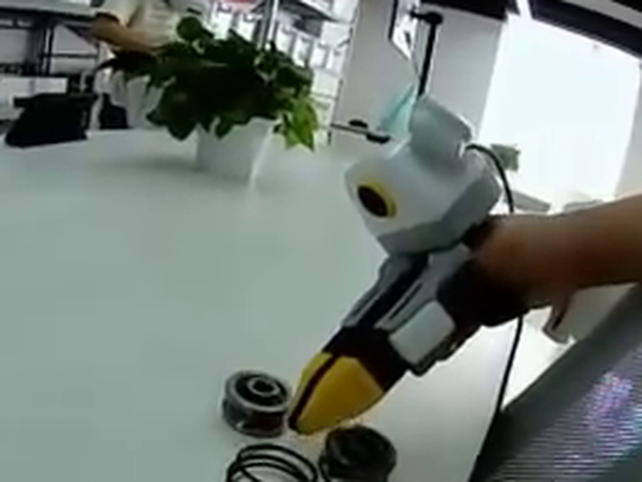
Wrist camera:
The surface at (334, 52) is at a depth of 4.995 meters.
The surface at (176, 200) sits 0.750 meters from the camera.
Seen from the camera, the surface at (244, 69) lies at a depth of 0.906 meters.
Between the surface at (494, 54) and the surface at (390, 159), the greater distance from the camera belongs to the surface at (494, 54).
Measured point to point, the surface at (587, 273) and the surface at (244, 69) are 0.752 meters apart.
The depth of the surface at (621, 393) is 0.260 meters.
